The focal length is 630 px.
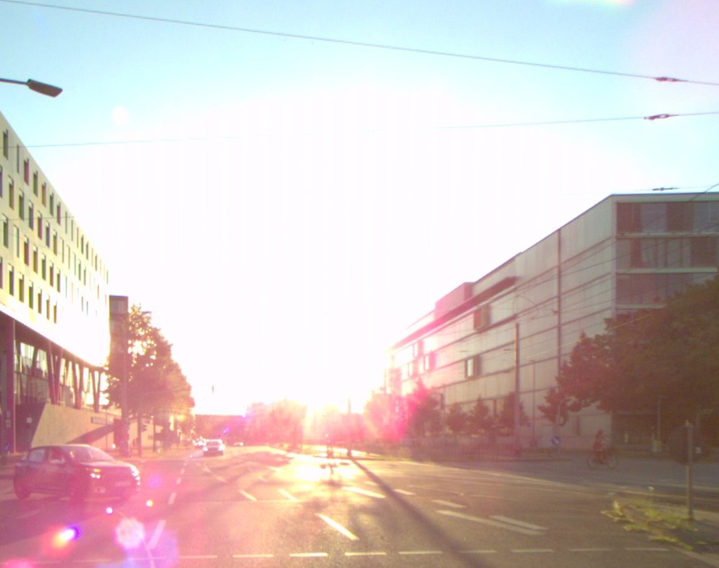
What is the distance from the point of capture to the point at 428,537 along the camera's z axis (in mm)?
9411

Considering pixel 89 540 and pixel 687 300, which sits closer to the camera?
pixel 89 540

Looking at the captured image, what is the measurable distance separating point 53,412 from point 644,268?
62.3 m

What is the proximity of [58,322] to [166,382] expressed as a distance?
67.2 feet

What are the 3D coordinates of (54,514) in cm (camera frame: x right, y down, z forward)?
(-671, 489, 1212)

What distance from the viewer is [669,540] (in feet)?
29.9

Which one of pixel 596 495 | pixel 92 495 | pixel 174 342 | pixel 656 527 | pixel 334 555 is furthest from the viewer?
pixel 174 342

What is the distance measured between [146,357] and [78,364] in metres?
26.8

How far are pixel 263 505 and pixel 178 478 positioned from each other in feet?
33.6

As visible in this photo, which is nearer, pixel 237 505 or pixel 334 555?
pixel 334 555

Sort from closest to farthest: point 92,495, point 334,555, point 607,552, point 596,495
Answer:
point 334,555
point 607,552
point 92,495
point 596,495

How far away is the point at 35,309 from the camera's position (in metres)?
54.9

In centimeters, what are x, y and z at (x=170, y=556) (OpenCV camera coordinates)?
(-254, 363, 772)

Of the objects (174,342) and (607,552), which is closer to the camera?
(607,552)

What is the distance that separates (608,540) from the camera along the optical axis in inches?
374

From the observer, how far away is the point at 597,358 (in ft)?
191

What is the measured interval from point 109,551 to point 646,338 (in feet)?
219

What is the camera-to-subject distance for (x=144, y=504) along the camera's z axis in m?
14.0

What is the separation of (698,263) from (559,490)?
214 ft

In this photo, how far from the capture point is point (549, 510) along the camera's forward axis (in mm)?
12833

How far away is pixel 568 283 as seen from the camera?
3258 inches

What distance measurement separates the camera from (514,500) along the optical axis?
14616 millimetres

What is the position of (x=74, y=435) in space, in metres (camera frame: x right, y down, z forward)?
(-32.97, 16.58, 66.14)
